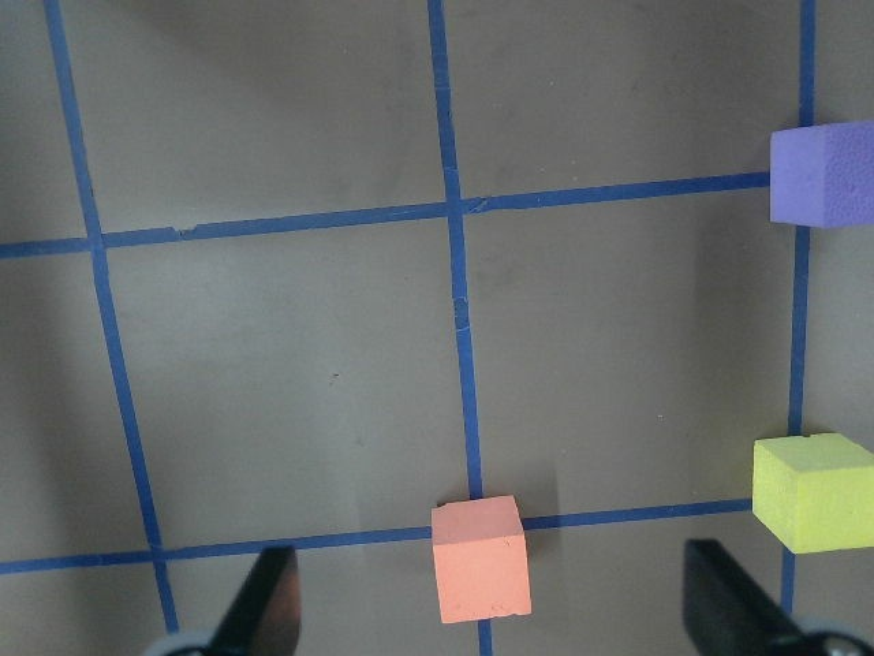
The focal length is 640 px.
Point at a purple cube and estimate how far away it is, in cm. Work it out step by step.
Pixel: (822, 171)
Edge pixels: (822, 125), (822, 227)
Span in the image = 227 - 125 = 102 px
Actual span ≈ 5.9 cm
Depth = focal length * actual span / span in the image = 640 * 5.9 / 102 = 37.0 cm
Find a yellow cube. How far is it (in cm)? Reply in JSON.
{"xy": [817, 492], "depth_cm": 41.2}
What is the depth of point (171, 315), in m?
0.443
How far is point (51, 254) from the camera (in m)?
0.433
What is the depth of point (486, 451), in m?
0.468
